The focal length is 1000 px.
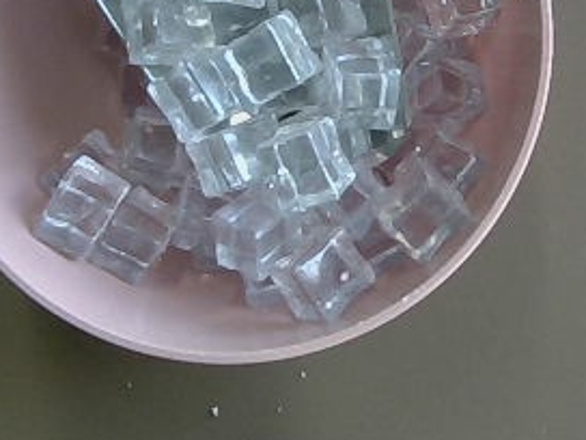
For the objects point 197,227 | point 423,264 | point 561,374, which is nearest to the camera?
point 423,264

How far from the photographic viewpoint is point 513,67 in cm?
32.4

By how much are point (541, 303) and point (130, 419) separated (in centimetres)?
16.9

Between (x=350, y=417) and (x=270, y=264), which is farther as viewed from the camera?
(x=350, y=417)

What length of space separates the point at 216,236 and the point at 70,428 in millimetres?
128

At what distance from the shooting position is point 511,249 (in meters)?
0.39

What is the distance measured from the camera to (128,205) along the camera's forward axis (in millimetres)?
347

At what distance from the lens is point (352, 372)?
0.40m

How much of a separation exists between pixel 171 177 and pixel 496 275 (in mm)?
134

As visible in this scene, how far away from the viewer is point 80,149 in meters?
0.37

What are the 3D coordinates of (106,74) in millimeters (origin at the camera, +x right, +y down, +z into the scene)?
(-72, -57, 393)

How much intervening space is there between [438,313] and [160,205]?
0.391ft

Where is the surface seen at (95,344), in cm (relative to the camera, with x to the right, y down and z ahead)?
(-7.8, 4.9, 41.3)

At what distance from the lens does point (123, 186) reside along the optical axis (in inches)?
13.64

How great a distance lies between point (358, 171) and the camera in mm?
320

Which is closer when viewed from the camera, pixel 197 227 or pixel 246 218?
pixel 246 218

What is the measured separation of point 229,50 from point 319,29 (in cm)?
2.9

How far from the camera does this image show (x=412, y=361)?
1.299ft

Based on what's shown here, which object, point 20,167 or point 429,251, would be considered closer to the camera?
point 429,251

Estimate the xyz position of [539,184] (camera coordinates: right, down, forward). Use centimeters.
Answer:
(9.8, -1.4, 38.9)

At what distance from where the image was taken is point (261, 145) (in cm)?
31.7

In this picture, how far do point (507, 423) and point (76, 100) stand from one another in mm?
207

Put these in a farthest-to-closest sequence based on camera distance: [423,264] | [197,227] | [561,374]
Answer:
[561,374] > [197,227] > [423,264]
